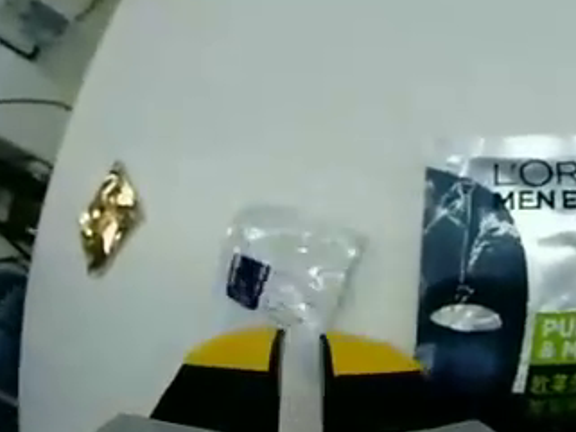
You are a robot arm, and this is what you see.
<question>How far does the camera sit from pixel [119, 210]?
(A) 238 mm (B) 419 mm</question>
<answer>(A)</answer>
<question>What's the camera depth reading for pixel [519, 110]?
(A) 218 mm (B) 673 mm (C) 383 mm (D) 124 mm</question>
<answer>(D)</answer>
<question>the depth at pixel [153, 397]?
(A) 77 mm (B) 119 mm (C) 287 mm (D) 185 mm</question>
<answer>(D)</answer>
<question>Which is at less depth: pixel [370, 8] or pixel [257, 27]?
(A) pixel [370, 8] (B) pixel [257, 27]</question>
<answer>(A)</answer>
